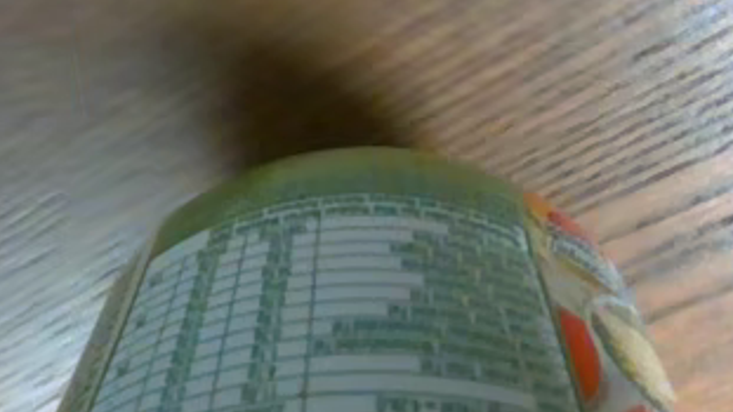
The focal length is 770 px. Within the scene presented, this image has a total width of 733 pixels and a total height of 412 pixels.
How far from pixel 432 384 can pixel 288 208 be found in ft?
0.09

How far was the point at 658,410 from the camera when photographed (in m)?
0.07

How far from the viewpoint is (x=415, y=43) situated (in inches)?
4.00

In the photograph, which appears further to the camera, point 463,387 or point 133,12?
point 133,12

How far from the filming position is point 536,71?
0.342ft

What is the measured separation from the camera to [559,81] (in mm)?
105

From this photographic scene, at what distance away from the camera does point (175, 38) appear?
10.0cm

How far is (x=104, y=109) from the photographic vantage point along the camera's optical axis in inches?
4.17

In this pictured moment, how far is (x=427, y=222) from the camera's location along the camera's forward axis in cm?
8.0

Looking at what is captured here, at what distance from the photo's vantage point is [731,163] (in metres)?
0.11

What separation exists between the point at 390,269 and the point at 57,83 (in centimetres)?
5.8

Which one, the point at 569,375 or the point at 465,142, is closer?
the point at 569,375

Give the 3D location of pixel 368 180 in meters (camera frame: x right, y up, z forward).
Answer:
(0.000, 0.003, 0.085)

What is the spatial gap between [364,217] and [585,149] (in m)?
0.05

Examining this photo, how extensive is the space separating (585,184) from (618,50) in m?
0.02

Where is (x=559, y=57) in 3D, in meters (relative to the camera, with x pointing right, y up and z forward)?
(0.026, 0.020, 0.103)

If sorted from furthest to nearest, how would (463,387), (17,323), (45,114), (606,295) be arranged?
1. (17,323)
2. (45,114)
3. (606,295)
4. (463,387)

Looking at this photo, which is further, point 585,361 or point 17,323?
point 17,323

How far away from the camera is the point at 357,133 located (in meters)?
0.11

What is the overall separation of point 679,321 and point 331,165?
76mm

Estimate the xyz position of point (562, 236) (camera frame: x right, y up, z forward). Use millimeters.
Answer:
(23, -4, 88)

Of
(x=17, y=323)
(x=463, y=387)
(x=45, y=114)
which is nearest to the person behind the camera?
(x=463, y=387)
